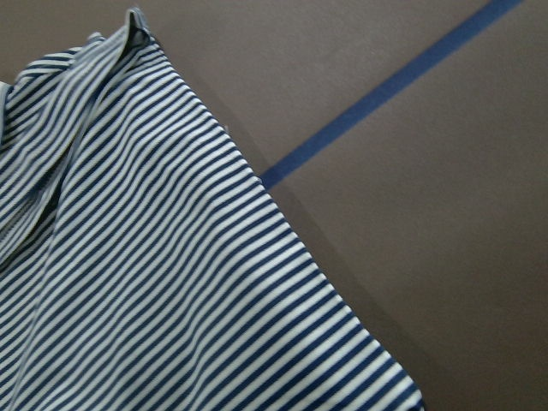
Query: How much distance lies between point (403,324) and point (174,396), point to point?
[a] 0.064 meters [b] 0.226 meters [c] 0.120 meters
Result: [c]
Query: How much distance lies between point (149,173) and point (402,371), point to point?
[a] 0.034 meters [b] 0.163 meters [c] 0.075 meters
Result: [b]
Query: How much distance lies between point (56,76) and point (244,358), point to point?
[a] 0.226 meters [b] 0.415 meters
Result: [a]
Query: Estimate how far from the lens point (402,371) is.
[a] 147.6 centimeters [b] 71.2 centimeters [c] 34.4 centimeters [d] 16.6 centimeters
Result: [d]
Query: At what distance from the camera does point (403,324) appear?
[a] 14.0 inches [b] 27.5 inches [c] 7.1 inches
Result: [c]
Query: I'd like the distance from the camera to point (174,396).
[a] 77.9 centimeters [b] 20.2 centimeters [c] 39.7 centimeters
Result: [b]
